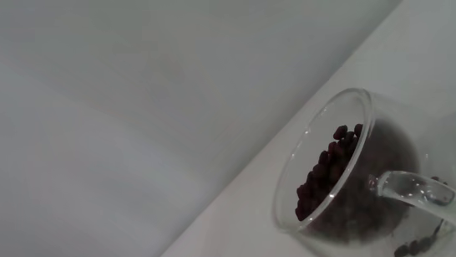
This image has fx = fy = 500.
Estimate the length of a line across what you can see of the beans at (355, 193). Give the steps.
Physical span ≈ 6.9 cm
Edges: (326, 238), (398, 127)
Span in pixels = √((398 − 326)² + (238 − 127)²) = 132 px
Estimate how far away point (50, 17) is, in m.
0.547
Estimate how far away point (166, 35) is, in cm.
54.6
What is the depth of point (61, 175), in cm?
75.0
